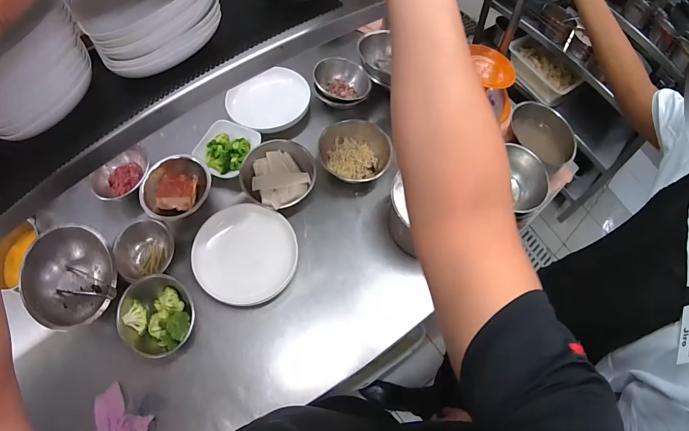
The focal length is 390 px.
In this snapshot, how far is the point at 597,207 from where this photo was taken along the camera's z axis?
206.0 cm

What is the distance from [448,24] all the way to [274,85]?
2.487 feet

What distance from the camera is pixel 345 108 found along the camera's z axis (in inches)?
40.14

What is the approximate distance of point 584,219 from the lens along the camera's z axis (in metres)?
1.99

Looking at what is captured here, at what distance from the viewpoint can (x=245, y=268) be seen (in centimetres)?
74.6

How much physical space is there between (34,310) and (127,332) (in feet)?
0.77

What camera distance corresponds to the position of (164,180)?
842mm

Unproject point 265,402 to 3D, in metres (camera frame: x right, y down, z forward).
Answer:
(-0.148, 0.374, 0.692)

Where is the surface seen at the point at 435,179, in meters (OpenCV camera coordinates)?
(0.077, -0.030, 0.316)

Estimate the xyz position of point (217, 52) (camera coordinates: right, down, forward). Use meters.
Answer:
(-0.148, -0.198, 0.416)

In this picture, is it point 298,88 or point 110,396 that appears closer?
point 110,396

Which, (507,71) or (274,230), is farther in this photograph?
(507,71)

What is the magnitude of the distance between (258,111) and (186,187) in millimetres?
293

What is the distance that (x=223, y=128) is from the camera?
0.93 meters

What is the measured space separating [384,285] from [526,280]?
56.4 centimetres

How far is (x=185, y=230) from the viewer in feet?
2.86

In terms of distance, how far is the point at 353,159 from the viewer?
916 millimetres

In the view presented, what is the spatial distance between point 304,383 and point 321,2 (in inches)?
26.57

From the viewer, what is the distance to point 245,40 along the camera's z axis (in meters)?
0.42

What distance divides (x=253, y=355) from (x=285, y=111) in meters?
0.61
